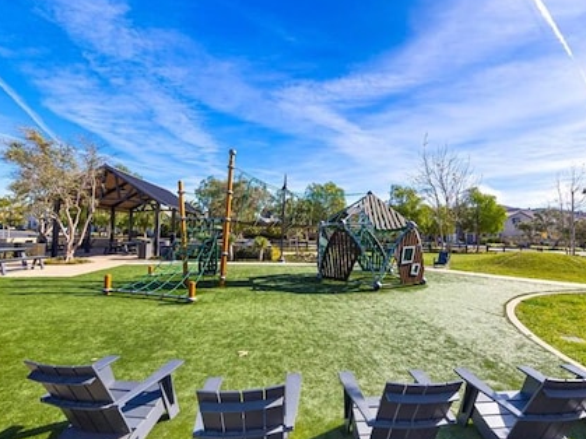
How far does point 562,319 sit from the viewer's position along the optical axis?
854 centimetres

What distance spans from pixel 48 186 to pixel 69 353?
16.6 m

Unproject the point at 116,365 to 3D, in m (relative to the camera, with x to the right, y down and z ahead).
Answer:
(-2.61, 2.20, 5.51)

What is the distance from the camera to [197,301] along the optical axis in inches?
392

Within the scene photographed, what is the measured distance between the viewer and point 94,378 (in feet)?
9.78

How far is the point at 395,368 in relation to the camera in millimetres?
5376

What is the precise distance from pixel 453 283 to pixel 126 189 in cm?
2023

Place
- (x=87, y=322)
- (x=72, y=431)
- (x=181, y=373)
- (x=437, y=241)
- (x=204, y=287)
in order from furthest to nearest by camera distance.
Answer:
(x=437, y=241), (x=204, y=287), (x=87, y=322), (x=181, y=373), (x=72, y=431)

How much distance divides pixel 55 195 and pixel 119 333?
52.3ft

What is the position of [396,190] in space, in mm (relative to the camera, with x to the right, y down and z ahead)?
(15241, -4106, 50590)

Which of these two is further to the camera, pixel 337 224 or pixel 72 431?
pixel 337 224

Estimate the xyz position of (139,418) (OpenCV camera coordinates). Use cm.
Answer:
(-149, 195, 358)

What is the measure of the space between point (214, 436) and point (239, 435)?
7.3 inches

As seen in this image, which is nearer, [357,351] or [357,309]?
[357,351]

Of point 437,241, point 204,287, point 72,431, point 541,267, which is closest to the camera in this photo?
point 72,431

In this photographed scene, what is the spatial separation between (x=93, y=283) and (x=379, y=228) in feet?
33.5

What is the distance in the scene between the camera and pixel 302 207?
47.7 m

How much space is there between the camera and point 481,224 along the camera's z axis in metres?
42.5

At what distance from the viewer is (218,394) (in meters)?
2.65

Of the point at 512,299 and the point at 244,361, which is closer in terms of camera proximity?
the point at 244,361

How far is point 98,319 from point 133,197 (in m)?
17.3

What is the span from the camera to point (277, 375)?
5130mm

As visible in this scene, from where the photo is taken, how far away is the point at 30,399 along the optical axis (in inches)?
178
